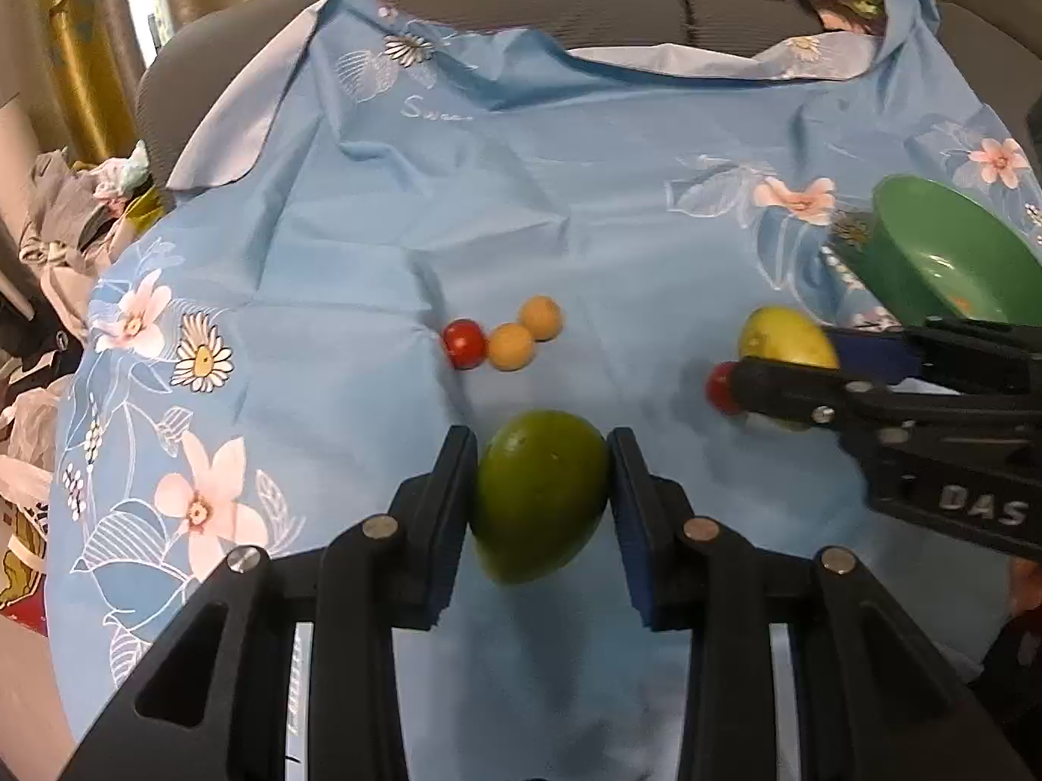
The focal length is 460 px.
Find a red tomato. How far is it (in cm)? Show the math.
Pixel: (463, 339)
Edge pixels: (454, 320), (475, 366)
Size in the image = sqrt((475 - 454)**2 + (366 - 320)**2) = 51 px
Actual size ~ 2.8 cm
Depth = focal length * actual size / size in the image = 460 * 2.8 / 51 = 25.3 cm
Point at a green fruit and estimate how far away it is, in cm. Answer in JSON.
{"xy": [543, 472], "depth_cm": 9.7}
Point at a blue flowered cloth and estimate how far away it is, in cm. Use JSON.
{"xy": [421, 176], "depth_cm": 38.2}
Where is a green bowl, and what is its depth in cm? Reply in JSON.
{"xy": [937, 254], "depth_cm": 31.5}
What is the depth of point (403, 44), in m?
0.448
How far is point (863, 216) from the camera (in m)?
0.378
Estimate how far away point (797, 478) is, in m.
0.213
